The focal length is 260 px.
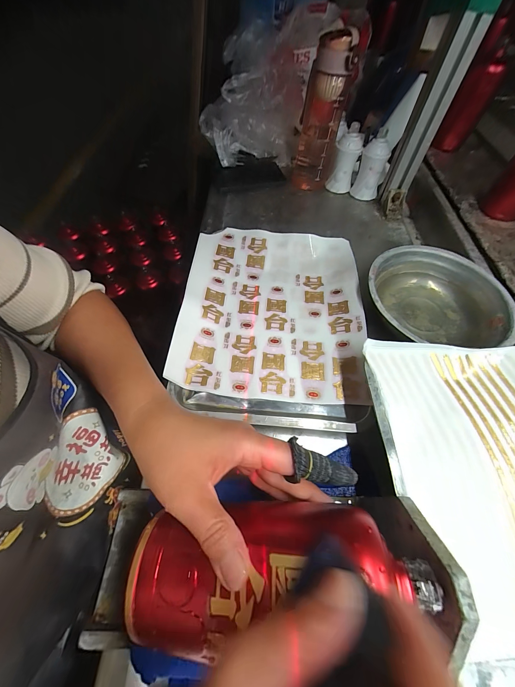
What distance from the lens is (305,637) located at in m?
0.102

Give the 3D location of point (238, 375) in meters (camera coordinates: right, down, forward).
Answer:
(-0.025, 0.042, 0.342)

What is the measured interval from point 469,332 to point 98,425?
1.617 feet

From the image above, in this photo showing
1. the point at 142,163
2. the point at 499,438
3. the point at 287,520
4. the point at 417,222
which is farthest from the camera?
the point at 142,163

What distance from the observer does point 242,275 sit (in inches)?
17.34

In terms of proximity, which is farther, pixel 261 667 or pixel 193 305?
pixel 193 305

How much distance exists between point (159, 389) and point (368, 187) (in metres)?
0.613

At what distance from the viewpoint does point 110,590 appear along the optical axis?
219mm

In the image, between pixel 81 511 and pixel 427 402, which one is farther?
pixel 427 402

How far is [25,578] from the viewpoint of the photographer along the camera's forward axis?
6.74 inches

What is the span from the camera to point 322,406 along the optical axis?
0.324 m

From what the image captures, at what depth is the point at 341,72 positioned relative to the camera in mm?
456

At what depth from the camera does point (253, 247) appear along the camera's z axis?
1.517 ft

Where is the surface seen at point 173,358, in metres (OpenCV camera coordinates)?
(-0.105, 0.019, 0.324)

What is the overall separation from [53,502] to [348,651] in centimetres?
22.3

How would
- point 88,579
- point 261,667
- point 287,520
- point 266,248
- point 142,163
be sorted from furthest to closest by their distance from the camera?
1. point 142,163
2. point 266,248
3. point 88,579
4. point 287,520
5. point 261,667

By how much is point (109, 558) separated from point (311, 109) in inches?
29.78

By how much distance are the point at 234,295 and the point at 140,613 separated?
35.7 cm

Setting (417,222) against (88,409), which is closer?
(88,409)

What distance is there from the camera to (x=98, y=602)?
214 mm

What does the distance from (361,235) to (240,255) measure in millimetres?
267

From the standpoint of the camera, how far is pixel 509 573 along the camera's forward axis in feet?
0.701

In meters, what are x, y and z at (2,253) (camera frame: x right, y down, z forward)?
(-0.209, -0.074, 0.211)
